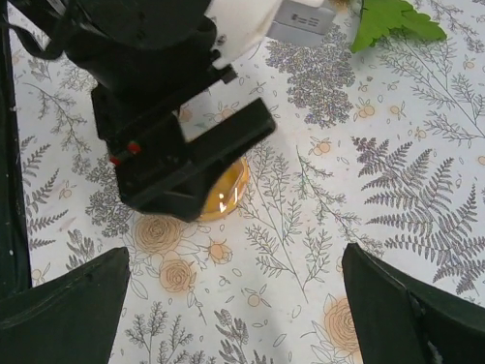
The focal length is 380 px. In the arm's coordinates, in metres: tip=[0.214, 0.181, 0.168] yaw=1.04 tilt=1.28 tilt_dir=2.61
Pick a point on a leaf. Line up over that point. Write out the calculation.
Leaf: pixel (386, 15)
Where the gripper would land: (242, 313)
Gap right in the image ≈ 0.136 m
Gap up in the image ≈ 0.266 m
Image right, in the arm's axes = (cos(yaw), sin(yaw)) = (cos(1.04), sin(1.04)) = (0.506, 0.862)
Image up, in the arm's axes = (-sin(yaw), cos(yaw)) = (-0.862, 0.506)
Move = gap right · image right + gap up · image up = 0.136 · (0.506, 0.862) + 0.266 · (-0.862, 0.506) = (-0.160, 0.252) m
Goal = tip + move = (0.214, 0.181) + (-0.160, 0.252) = (0.054, 0.433) m
Distance to move = √((-0.160)² + 0.252²) = 0.299 m
Lined up to begin with (within 0.02 m)? 0.299 ≥ 0.02, so no
